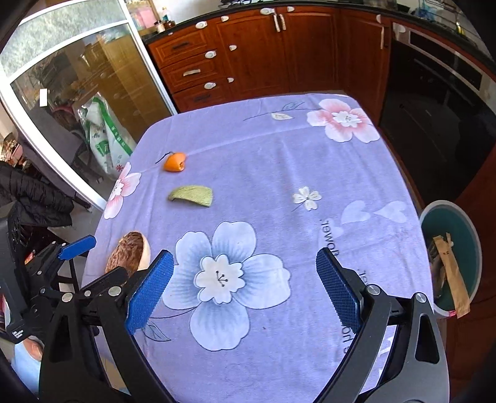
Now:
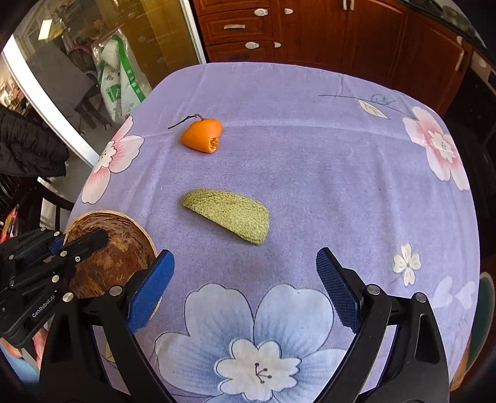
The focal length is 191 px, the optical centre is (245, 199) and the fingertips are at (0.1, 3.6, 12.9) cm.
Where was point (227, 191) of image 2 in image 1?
[191, 187]
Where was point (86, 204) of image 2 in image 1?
[108, 220]
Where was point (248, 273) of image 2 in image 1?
[206, 221]
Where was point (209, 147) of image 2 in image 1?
[179, 168]
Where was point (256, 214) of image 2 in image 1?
[204, 191]
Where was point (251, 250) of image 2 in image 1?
[205, 210]
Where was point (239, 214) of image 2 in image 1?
[196, 192]
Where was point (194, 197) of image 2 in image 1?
[173, 192]
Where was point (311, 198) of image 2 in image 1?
[235, 178]
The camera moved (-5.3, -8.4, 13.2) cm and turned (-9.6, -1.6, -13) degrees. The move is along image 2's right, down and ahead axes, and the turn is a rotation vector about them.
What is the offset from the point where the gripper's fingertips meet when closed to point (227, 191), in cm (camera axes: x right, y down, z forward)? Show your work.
Match in image 1: (191, 187)
Lens distortion: small
With the camera's turn undone = (191, 187) rotated by (9.6, 1.6, 13) degrees = (203, 143)
Shift in y = 143 - 191 = -48 px
Pixels from centre = 143 - 199 = -56 px
Depth = (focal length × move down - pixels from centre × move ahead) / shift = (191 × (-8.4) - (-56) × 13.2) / (-48) = (-1604.4 - (-739.2)) / (-48) = -865.2 / (-48) = 18.0 cm
Right of the camera = (x - centre x) × depth / focal length = (227 - 245) × 18.0 / 191 = -1.7 cm
Down from the camera = (y - centre y) × depth / focal length = (191 - 199) × 18.0 / 191 = -0.8 cm
Offset = (right, down, depth) - fingertips = (-1.7, -0.8, 18.0) - (0.1, 3.6, 12.9) = (-1.8, -4.4, 5.1) cm
Between the fingers? no
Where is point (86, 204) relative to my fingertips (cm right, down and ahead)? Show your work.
Match in image 1: (108, 220)
Lens distortion: too large to triangulate
Depth by eye ≈ 19.7 cm
Right of the camera ≈ -22.1 cm
Down from the camera ≈ 0.7 cm
Offset = (right, down, depth) - fingertips = (-22.1, 0.7, 19.7) - (0.1, 3.6, 12.9) = (-22.2, -2.9, 6.8) cm
Between the fingers? no
